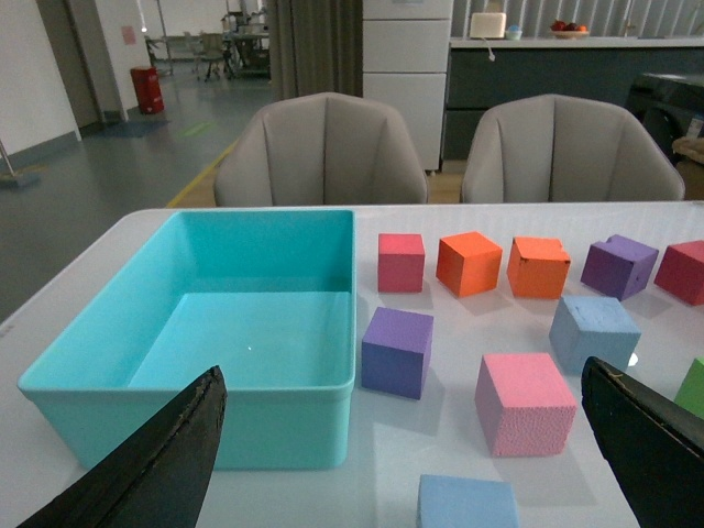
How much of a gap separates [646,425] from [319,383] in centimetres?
38.2

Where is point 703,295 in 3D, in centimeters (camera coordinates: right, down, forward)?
(43.6, 3.1, 53.9)

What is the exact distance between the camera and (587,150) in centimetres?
94.3

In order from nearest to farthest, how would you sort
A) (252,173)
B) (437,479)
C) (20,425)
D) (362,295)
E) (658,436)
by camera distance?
(658,436) → (437,479) → (20,425) → (362,295) → (252,173)

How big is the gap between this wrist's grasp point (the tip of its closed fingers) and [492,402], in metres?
0.289

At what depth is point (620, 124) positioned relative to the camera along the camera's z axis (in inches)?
37.06

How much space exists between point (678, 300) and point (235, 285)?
0.581 meters

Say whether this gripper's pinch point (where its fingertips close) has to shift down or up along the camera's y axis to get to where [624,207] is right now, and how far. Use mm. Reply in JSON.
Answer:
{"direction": "up", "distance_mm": 142}

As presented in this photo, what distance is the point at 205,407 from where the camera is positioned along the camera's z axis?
0.289 feet

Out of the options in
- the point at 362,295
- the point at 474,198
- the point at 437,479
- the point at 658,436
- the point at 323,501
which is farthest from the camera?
the point at 474,198

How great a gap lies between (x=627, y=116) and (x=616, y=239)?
537 millimetres

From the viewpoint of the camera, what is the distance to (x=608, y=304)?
17.80 inches

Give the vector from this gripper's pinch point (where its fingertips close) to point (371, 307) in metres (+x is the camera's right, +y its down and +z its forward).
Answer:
(0.016, 0.025, 0.453)

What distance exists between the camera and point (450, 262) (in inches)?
22.36

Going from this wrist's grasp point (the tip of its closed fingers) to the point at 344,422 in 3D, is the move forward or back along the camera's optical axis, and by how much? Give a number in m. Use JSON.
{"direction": "forward", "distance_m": 0.224}

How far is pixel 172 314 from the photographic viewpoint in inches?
21.45

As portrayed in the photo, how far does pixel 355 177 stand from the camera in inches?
38.55

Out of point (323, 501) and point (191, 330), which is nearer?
point (323, 501)

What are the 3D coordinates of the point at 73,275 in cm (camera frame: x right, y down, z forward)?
(-40.7, 0.7, 63.7)

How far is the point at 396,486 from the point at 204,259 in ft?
1.319

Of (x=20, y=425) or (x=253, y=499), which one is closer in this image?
(x=253, y=499)

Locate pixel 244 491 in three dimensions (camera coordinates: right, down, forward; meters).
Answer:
(-0.084, 0.173, 0.342)

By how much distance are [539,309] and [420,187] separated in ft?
1.409

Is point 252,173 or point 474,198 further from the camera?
point 252,173

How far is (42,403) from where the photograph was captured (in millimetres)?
304

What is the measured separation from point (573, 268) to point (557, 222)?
17.2cm

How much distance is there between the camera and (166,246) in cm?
53.7
